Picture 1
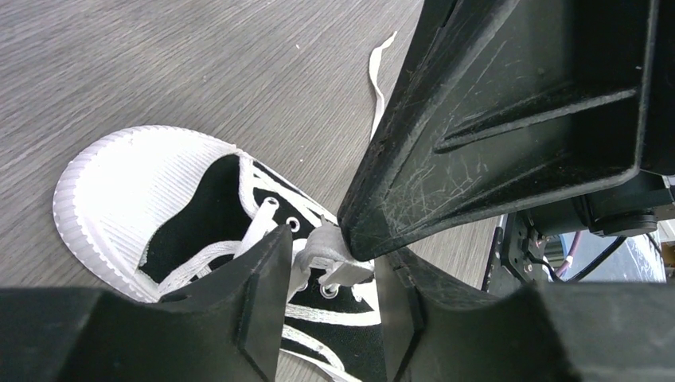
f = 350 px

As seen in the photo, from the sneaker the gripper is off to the right.
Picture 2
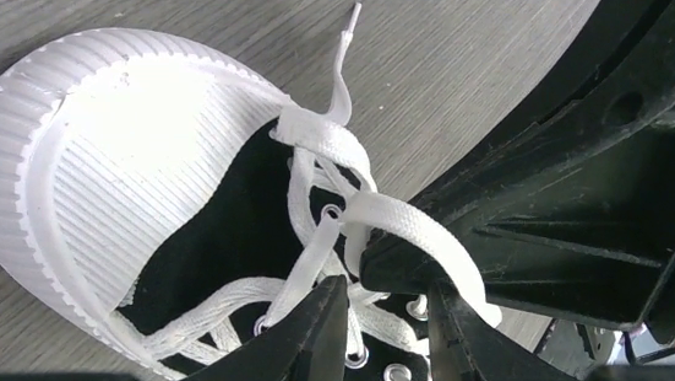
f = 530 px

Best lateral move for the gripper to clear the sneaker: right.
